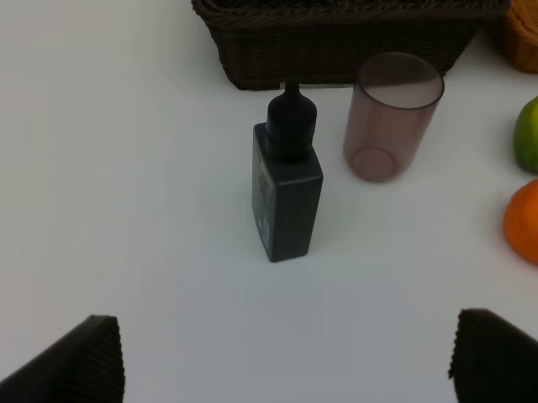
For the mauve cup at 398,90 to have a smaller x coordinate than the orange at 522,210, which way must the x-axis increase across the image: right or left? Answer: right
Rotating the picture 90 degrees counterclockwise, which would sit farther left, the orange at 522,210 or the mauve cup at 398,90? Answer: the mauve cup
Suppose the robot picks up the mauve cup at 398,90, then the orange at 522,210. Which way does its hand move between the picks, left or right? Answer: right
